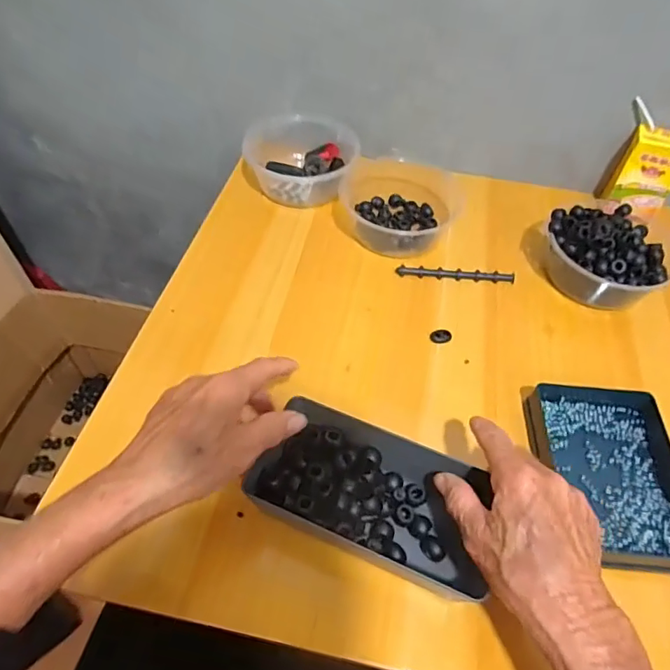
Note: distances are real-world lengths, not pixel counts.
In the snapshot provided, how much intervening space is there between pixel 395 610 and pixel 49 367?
79.6 centimetres

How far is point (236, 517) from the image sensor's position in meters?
0.395

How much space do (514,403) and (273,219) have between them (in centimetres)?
35.6

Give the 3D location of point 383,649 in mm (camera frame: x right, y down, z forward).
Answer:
(33, 216, 345)

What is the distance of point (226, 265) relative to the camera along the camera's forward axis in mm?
566

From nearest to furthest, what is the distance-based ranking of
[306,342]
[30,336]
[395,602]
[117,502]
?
[117,502], [395,602], [306,342], [30,336]

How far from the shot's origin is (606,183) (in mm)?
669

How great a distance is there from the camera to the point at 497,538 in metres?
0.304

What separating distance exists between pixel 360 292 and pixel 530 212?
27.6 centimetres

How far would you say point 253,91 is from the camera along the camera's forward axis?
2.320 ft

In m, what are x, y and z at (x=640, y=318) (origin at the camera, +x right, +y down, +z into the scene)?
(0.335, -0.019, 0.543)

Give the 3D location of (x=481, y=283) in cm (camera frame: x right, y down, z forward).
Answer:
(16.5, -5.8, 56.3)

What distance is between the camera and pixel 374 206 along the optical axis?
62.7 cm

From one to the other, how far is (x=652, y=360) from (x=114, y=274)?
37.52 inches

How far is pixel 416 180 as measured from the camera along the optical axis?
26.38 inches

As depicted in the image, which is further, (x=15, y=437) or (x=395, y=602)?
(x=15, y=437)

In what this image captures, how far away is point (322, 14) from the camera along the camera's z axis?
0.565 meters

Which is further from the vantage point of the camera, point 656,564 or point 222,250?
point 222,250

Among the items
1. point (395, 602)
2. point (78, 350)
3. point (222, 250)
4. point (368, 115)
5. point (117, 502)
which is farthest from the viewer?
point (78, 350)

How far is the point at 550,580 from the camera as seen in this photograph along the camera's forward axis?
0.920ft

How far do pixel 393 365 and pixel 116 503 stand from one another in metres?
0.287

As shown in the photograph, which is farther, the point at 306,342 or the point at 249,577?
the point at 306,342

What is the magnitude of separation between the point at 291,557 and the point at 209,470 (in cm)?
12.1
